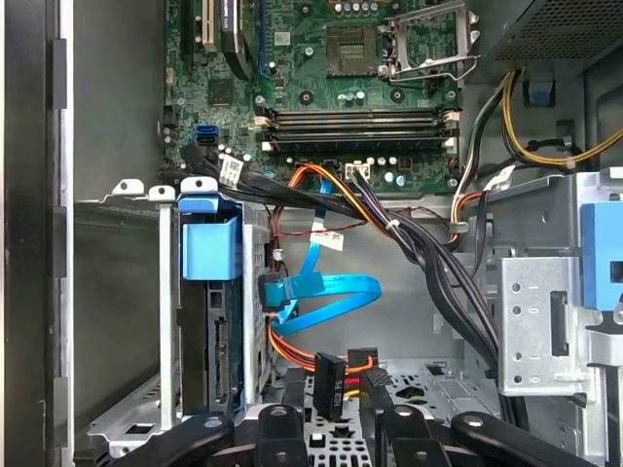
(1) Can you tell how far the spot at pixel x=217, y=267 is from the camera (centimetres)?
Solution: 18 centimetres
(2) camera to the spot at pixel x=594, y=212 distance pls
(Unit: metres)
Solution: 0.16 metres
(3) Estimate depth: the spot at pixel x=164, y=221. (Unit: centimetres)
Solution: 18 centimetres
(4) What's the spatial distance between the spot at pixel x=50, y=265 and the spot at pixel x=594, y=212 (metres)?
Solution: 0.23 metres
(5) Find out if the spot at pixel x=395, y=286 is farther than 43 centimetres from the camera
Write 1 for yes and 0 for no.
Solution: 0
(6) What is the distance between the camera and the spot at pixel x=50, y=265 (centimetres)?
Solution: 17 centimetres
